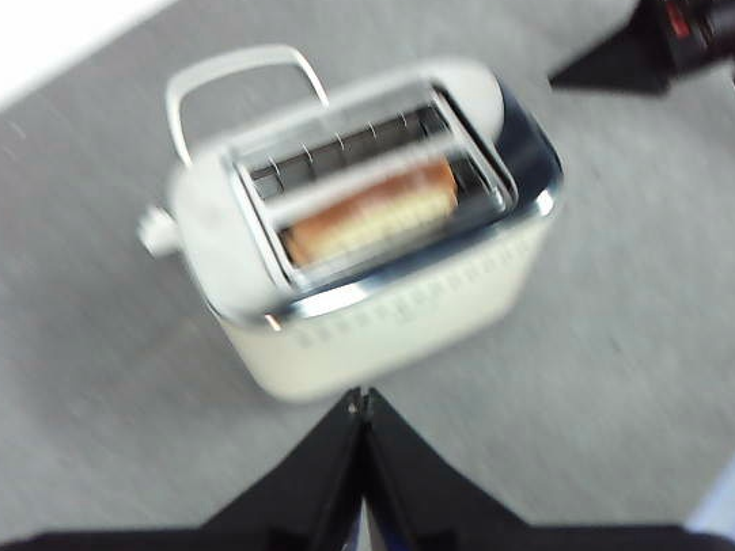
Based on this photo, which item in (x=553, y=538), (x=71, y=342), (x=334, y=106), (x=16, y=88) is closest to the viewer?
(x=553, y=538)

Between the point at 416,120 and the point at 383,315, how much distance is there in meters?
0.15

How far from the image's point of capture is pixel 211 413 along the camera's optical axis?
527mm

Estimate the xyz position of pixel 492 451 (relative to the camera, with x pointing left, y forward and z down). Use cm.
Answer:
(-10.3, 50.8, 14.5)

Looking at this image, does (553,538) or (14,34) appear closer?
(553,538)

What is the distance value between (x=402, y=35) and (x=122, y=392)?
492mm

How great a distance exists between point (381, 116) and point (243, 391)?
262 mm

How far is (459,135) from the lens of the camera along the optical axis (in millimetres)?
427

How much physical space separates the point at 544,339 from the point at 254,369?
10.24 inches

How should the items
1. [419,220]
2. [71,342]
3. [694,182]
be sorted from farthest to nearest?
1. [694,182]
2. [71,342]
3. [419,220]

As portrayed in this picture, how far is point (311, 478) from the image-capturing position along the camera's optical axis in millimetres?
91

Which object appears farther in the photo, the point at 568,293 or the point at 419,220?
the point at 568,293

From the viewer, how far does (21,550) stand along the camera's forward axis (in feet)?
0.18

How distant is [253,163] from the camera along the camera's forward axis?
422mm

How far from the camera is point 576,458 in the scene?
0.51 m

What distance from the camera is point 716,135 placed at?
0.66 m

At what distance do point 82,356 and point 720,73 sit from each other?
727mm

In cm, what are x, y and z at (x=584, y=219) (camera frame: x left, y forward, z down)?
(-21.4, 61.3, -5.6)

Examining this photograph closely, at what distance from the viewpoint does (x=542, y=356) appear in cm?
54.7

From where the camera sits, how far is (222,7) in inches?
29.66

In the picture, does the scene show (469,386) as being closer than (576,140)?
Yes

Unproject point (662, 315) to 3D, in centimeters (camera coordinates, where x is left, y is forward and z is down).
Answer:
(-26.7, 56.4, 3.6)

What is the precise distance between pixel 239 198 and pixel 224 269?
0.175ft
